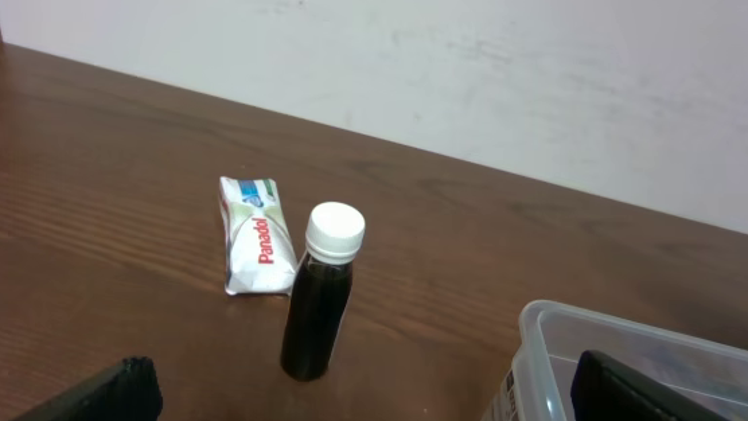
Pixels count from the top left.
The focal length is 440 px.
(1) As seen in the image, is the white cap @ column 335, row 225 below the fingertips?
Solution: no
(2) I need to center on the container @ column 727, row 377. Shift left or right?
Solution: right
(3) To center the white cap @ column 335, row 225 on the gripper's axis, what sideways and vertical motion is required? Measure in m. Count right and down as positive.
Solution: (-0.010, 0.027)
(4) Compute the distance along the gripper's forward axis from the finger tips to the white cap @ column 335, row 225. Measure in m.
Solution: 0.128
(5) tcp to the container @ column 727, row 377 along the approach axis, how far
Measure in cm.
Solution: 10.4
